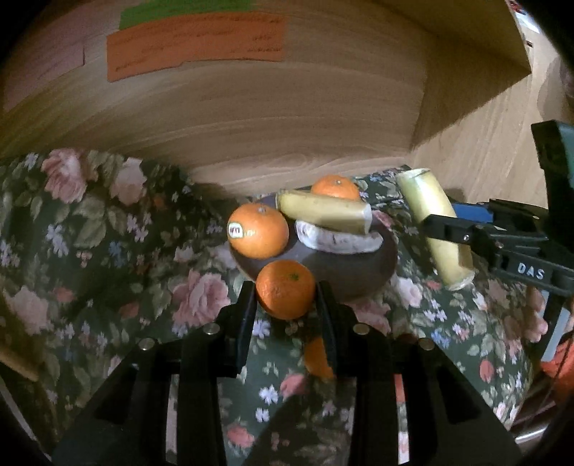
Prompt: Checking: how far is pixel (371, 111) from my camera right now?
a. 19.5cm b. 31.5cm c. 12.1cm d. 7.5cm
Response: b

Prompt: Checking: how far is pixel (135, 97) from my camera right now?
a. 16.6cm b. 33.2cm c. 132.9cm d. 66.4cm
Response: a

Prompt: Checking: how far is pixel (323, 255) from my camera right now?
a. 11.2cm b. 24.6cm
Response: b

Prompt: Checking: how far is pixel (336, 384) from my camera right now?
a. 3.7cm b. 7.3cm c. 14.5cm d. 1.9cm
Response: c

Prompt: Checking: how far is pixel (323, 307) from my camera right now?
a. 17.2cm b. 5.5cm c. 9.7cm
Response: c

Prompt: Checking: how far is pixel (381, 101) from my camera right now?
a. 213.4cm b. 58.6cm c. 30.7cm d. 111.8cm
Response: c

